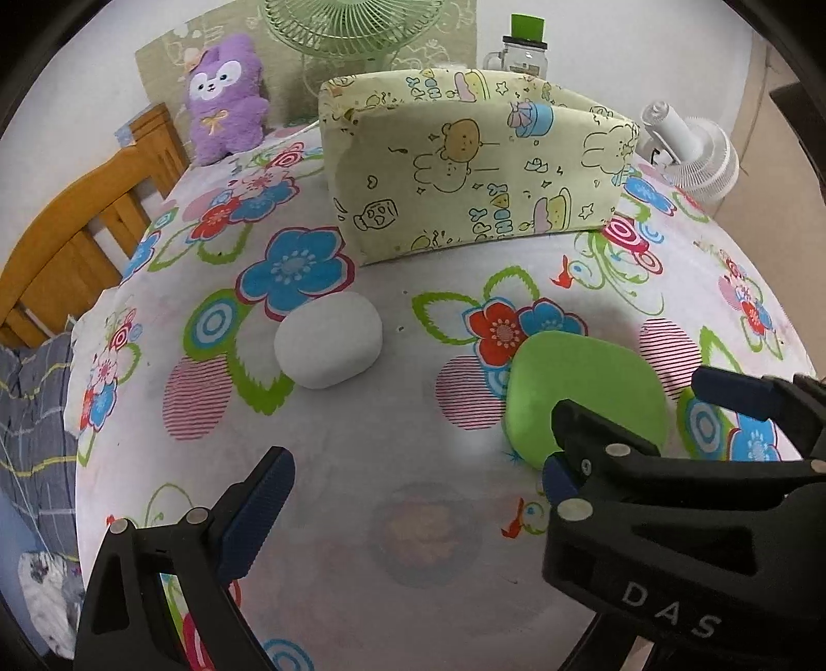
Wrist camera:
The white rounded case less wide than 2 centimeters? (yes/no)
No

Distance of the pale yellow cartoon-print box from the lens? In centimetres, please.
14.2 centimeters

